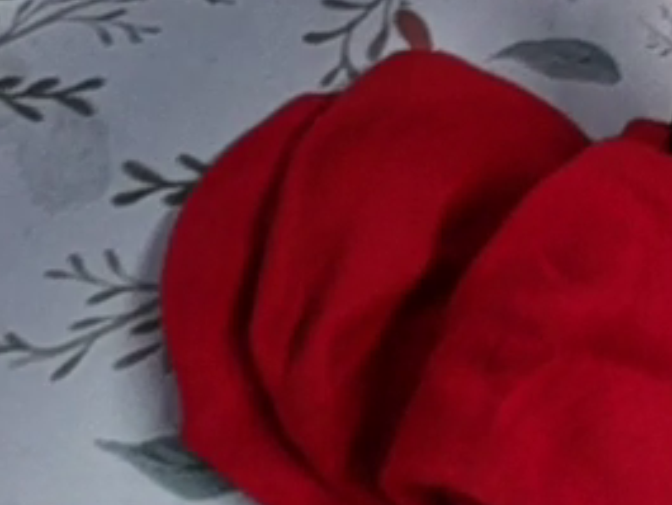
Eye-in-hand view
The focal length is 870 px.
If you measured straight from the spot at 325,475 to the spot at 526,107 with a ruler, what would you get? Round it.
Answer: 7 centimetres
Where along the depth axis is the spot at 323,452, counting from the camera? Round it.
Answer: 11 centimetres
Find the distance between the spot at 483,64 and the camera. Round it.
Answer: 16 centimetres
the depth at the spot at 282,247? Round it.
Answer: 12 centimetres
